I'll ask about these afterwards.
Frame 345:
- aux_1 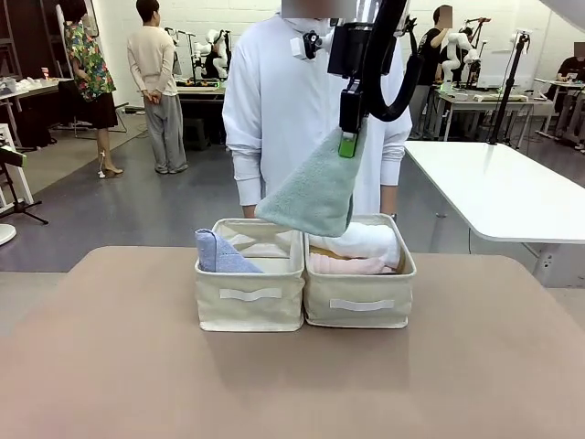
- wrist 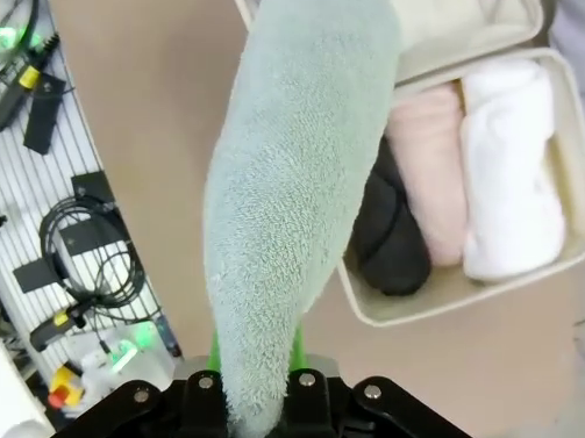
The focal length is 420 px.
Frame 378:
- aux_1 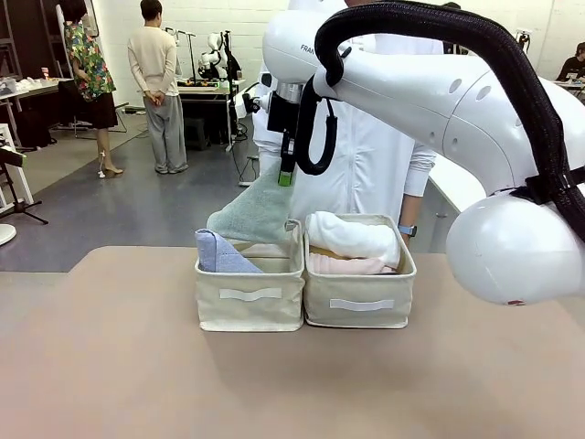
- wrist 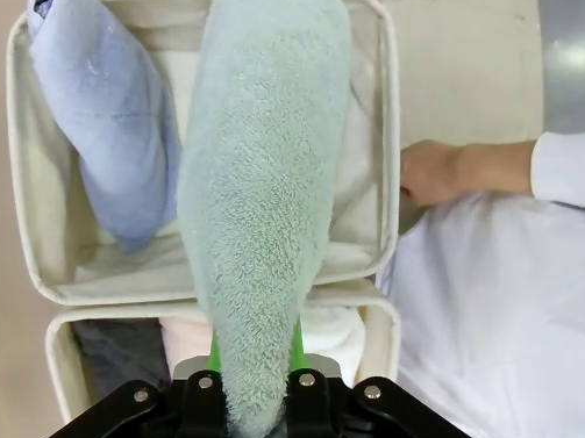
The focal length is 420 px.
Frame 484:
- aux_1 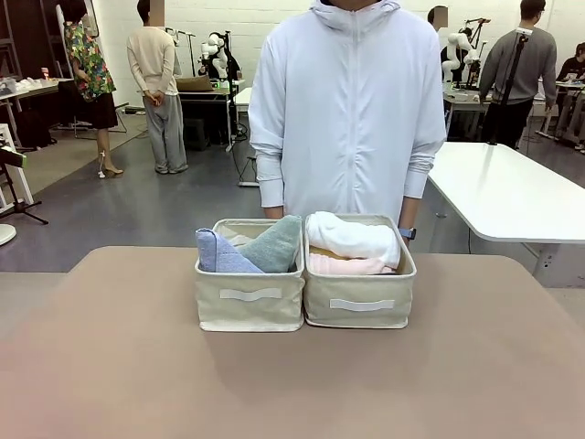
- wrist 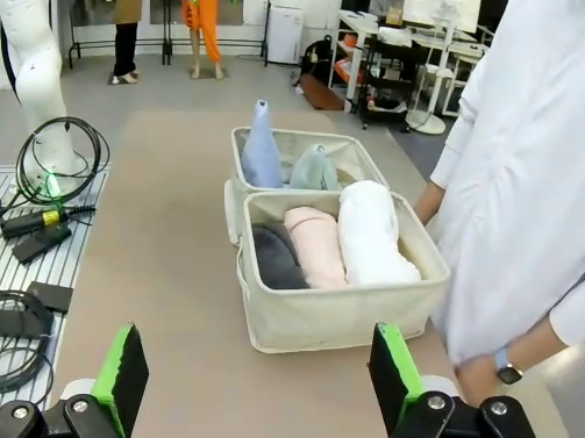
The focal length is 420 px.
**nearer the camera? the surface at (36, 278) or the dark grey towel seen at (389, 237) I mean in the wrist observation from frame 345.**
The dark grey towel seen at (389, 237)

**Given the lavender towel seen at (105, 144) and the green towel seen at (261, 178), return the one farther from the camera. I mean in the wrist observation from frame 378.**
The lavender towel

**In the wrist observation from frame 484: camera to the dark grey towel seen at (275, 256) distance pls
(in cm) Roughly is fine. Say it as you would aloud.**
Sixty-four centimetres

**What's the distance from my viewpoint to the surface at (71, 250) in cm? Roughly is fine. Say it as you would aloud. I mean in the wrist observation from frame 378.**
Thirty-three centimetres

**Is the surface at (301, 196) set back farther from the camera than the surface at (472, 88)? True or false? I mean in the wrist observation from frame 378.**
False

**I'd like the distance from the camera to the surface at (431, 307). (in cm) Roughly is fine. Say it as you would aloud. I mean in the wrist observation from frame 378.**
Forty-four centimetres

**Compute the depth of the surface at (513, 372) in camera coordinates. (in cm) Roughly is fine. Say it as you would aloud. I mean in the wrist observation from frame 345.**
Fifty-seven centimetres

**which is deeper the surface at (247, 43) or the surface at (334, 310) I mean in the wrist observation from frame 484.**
The surface at (247, 43)

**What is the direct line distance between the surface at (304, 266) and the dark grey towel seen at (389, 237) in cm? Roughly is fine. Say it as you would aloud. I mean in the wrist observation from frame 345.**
Thirty-three centimetres

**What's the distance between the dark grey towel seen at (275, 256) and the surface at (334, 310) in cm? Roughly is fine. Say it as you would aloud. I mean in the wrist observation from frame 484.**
Fourteen centimetres

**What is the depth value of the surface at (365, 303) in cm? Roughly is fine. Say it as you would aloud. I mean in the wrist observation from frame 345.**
Forty-four centimetres

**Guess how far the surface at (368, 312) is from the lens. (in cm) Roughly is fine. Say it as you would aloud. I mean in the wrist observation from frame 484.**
Fifty-seven centimetres

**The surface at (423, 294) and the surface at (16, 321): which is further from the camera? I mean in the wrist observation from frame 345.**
The surface at (16, 321)

